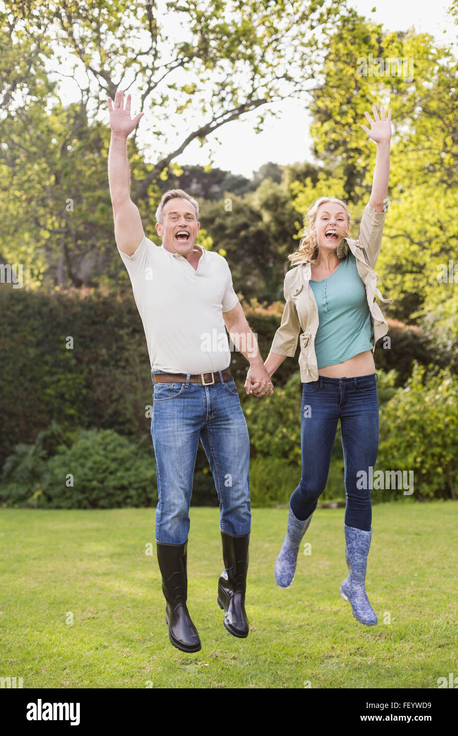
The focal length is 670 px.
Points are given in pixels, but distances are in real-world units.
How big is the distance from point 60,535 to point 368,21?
9.91m

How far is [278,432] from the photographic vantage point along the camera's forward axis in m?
10.5

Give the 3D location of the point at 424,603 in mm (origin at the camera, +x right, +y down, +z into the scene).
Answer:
(1409, 1695, 4824)

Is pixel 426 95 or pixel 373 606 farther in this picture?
pixel 426 95

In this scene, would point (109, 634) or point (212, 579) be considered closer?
point (109, 634)

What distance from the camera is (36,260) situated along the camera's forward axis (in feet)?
55.5

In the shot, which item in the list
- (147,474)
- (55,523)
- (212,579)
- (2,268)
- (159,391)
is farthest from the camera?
(2,268)

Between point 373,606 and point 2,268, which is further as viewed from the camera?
point 2,268

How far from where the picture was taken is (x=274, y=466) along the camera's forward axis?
404 inches

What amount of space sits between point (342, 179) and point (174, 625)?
1668 cm

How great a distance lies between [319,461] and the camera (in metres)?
3.74

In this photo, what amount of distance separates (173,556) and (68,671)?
1012 millimetres

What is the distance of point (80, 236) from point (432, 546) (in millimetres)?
10749

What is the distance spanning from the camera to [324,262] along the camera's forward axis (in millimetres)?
3900

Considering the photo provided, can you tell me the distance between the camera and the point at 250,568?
20.0ft

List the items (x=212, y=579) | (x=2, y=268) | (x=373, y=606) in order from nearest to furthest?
1. (x=373, y=606)
2. (x=212, y=579)
3. (x=2, y=268)

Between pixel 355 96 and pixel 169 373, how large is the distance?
971cm

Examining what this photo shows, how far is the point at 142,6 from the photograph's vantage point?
9875mm

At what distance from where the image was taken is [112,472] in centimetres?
1006

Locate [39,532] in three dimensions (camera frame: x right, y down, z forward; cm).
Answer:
(-217, 190, 770)

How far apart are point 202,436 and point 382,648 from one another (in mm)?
1682

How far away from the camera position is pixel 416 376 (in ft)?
35.8

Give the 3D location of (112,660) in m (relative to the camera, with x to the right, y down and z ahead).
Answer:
(-0.67, 1.68, 3.85)
